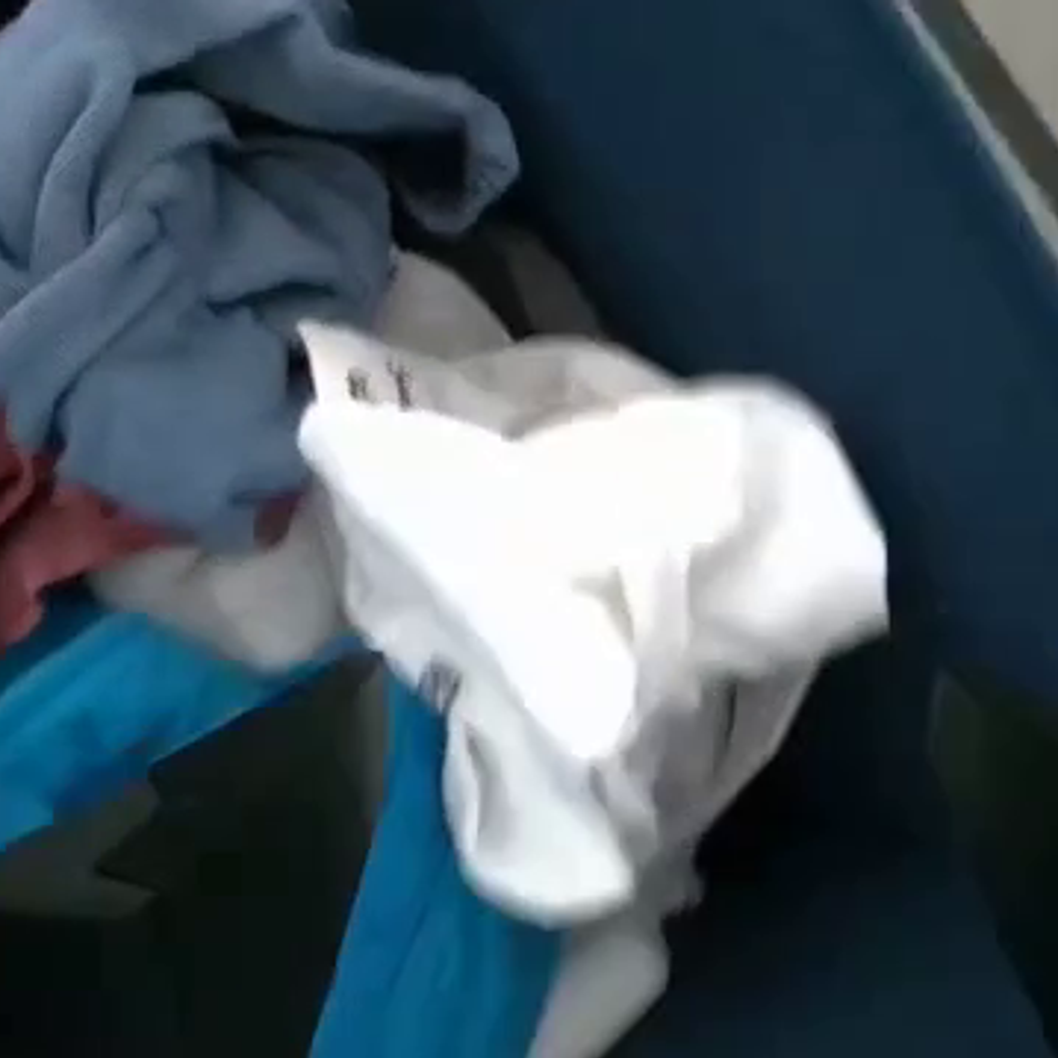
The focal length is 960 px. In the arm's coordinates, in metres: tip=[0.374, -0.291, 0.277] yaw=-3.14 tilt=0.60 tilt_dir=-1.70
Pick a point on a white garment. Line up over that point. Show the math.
White garment: pixel (602, 593)
Spot straight below the gripper: (615, 719)
Error right in the picture ≈ -0.001 m
Error up in the picture ≈ 0.022 m
Picture right, in the arm's axes = (cos(yaw), sin(yaw)) = (cos(-3.14), sin(-3.14)) = (-1.000, -0.002)
Picture up, in the arm's axes = (-sin(yaw), cos(yaw)) = (0.002, -1.000)
Move = error right × picture right + error up × picture up = -0.001 × (-1.000, -0.002) + 0.022 × (0.002, -1.000) = (0.001, -0.022) m
Target = tip + move = (0.374, -0.291) + (0.001, -0.022) = (0.375, -0.313) m
Distance to move = √(0.001² + (-0.022)²) = 0.022 m
Lined up before the move (within 0.02 m)? 0.022 ≥ 0.02, so no
